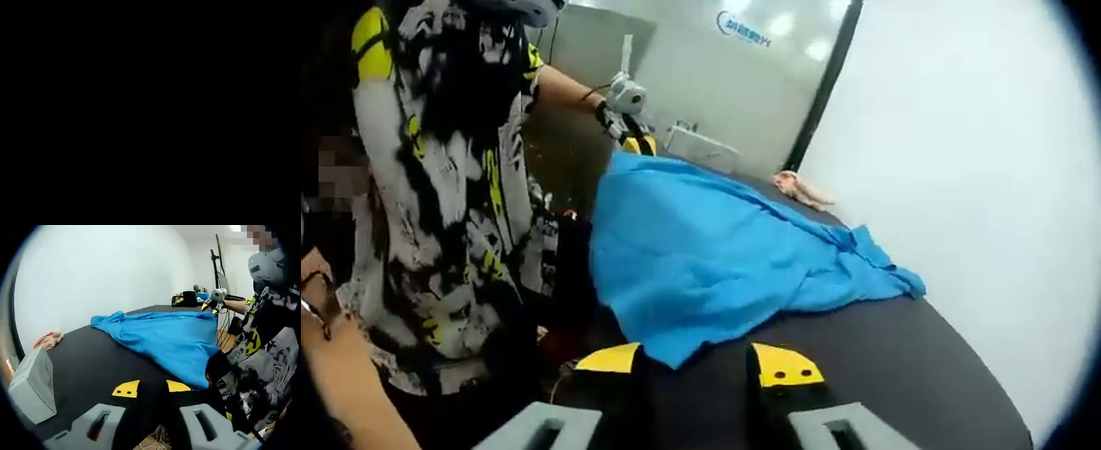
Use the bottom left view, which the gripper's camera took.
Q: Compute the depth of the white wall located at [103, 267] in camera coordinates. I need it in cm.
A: 55.1
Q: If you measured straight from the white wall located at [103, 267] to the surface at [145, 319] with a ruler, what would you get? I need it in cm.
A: 58.2
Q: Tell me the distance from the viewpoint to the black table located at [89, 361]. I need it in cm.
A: 17.4
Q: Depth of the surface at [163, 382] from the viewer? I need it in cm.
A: 11.9
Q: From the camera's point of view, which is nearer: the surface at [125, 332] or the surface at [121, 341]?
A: surface at [121, 341]
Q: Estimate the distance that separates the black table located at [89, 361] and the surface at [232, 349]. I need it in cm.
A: 47.6
